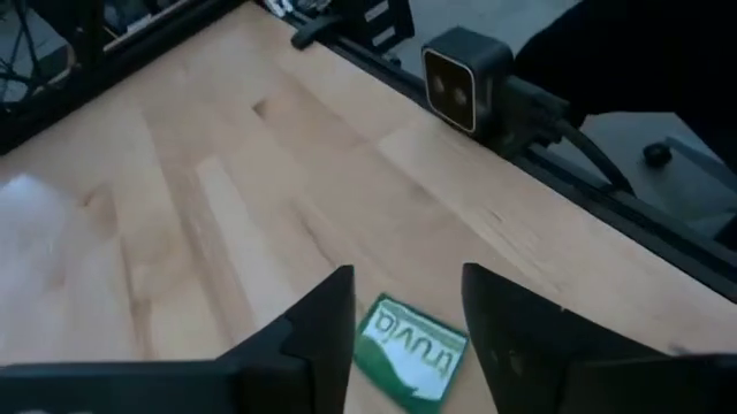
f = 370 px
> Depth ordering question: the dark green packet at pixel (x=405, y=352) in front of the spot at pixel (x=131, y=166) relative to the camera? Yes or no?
yes
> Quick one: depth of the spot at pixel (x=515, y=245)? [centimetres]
Approximately 18.1 centimetres.
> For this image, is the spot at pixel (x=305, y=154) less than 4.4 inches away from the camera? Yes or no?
no
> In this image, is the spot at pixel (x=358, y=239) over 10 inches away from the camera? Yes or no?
no
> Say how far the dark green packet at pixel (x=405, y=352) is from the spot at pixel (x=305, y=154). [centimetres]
~16.4 centimetres
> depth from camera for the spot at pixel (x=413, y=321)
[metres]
Estimated at 0.172 metres.
